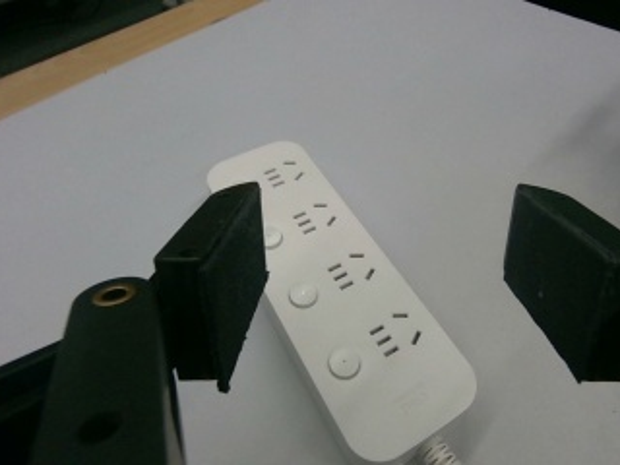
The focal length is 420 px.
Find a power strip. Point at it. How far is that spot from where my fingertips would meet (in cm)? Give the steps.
Where the fingertips would meet: at (375, 214), depth ≈ 10.8 cm
Power strip: at (386, 369), depth ≈ 19.6 cm
Ahead = object depth - fingertip depth = 19.6 - 10.8 = 8.8 cm
Right of the fingertips ≈ 0.9 cm
Down from the fingertips ≈ 6.8 cm
Straight-line distance = √(ahead² + right² + down²) = √(8.8² + 0.9² + 6.8²) = 11.2 cm
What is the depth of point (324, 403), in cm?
18.8
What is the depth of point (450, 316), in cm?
24.6
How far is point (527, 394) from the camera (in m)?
0.219
